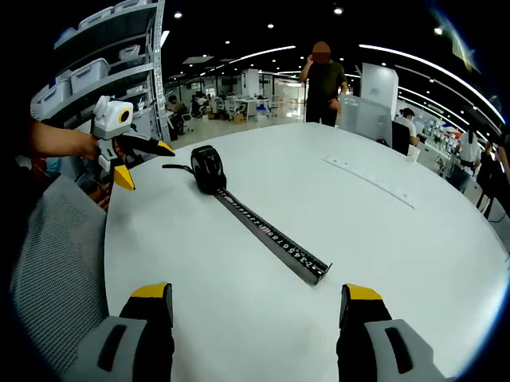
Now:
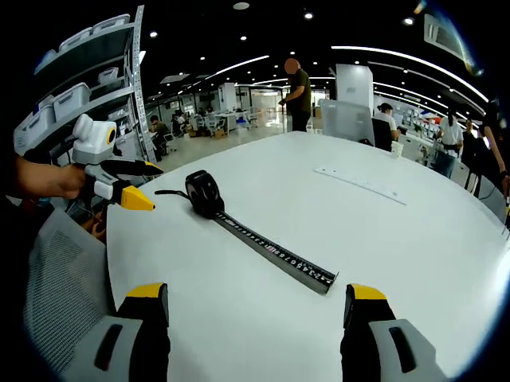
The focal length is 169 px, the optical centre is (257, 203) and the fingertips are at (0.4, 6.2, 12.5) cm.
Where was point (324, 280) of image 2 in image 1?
[315, 269]
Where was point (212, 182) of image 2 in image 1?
[216, 157]
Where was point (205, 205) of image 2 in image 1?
[206, 180]
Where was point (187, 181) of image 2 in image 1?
[192, 155]
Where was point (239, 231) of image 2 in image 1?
[237, 208]
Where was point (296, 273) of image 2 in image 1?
[288, 258]
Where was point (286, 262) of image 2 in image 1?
[278, 245]
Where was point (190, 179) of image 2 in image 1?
[195, 153]
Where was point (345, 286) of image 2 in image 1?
[340, 285]
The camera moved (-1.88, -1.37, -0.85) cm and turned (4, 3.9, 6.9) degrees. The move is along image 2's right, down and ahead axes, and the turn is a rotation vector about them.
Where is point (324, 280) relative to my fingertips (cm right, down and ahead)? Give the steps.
Same point in image 1: (315, 269)
Lens distortion: too large to triangulate
Depth ≈ 18.2 cm
Right of the camera ≈ 8.3 cm
Down from the camera ≈ 9.6 cm
Offset = (right, down, depth) - fingertips = (8.3, 9.6, 18.2) - (0.4, 6.2, 12.5) = (7.9, 3.4, 5.7) cm
Would the fingertips close on that exact spot? no
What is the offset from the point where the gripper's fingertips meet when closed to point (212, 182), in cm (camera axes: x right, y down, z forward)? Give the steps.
Same point in image 1: (216, 157)
Lens distortion: small
Corrected for the turn = (216, 157) rotated by (-4, -3.9, -6.9) degrees = (200, 175)
Disparity in x = 200 - 212 = -12 px
Pixels from centre = 200 - 257 = -57 px
Depth = (focal length × move right - pixels from centre × move ahead) / disparity = (169 × (-1.88) - (-57) × (-0.85)) / (-12) = (-317.72 - 48.45) / (-12) = -366.17 / (-12) = 30.5 cm
Right of the camera ≈ -8.4 cm
Down from the camera ≈ -3.8 cm
Offset = (right, down, depth) - fingertips = (-8.4, -3.8, 30.5) - (0.4, 6.2, 12.5) = (-8.8, -10.0, 18.0) cm
Would the fingertips close on that exact spot? no
